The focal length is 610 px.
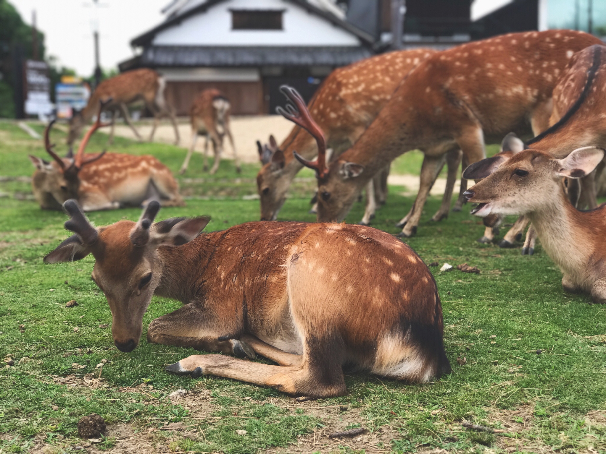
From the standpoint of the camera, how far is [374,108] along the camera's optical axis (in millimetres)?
7695

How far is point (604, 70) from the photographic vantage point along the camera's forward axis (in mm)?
5125

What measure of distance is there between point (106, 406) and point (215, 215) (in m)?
5.32

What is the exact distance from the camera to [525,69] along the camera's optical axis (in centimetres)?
601

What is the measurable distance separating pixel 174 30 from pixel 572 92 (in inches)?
963

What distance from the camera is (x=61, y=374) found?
296 cm

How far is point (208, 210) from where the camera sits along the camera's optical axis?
8.47 metres

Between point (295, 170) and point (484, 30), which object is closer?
point (295, 170)

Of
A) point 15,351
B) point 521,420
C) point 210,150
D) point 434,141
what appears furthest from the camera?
point 210,150

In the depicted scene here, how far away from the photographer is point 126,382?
9.52ft

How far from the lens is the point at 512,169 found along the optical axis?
4047 millimetres

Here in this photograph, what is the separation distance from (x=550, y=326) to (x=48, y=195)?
7281 millimetres

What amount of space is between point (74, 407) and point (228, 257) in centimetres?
123

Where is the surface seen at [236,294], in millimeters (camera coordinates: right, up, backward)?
(-369, -375, -3373)

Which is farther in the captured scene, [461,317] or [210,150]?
[210,150]

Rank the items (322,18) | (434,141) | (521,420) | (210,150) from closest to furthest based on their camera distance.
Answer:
(521,420), (434,141), (210,150), (322,18)

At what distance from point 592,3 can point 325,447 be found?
23271 mm

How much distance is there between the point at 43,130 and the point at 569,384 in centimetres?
2001

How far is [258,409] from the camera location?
2.62m

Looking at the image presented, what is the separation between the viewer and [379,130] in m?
6.55

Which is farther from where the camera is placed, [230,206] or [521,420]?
[230,206]

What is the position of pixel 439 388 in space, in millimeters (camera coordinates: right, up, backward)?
(626, -741, -2783)

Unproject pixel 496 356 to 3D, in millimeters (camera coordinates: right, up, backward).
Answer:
(1006, -670, -3152)
